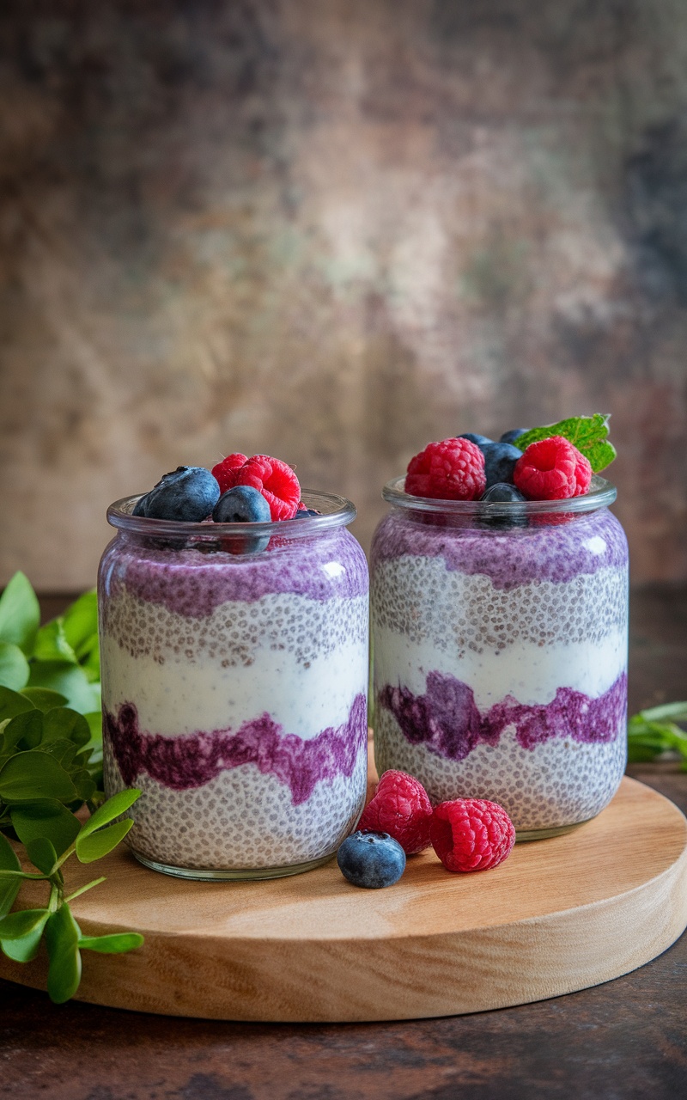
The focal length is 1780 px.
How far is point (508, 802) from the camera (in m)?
0.499
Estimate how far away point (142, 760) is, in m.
0.471
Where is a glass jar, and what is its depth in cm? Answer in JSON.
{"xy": [236, 690], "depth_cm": 46.0}
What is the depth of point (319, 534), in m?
0.475
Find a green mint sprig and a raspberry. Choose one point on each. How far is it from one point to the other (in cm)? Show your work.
Green mint sprig: at (578, 436), depth: about 52.4 cm
Raspberry: at (400, 811), depth: about 48.5 cm
Offset in the image plane: about 11.7 cm
Depth offset = 52.4 - 48.5 = 3.9 cm
Straight-line distance = sqrt(offset in the image plane^2 + depth offset^2) = sqrt(11.7^2 + 3.9^2) = 12.3 cm
